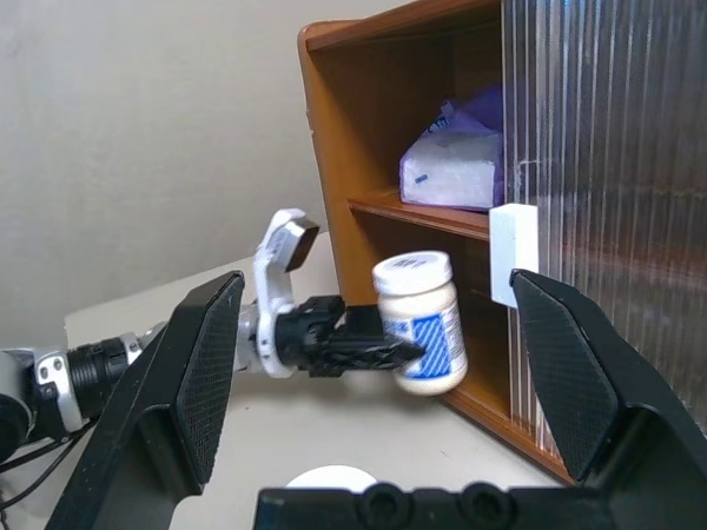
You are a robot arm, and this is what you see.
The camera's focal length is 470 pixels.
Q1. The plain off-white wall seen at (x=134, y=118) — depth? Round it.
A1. 0.88 meters

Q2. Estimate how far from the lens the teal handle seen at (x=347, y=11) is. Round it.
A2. Not in this picture

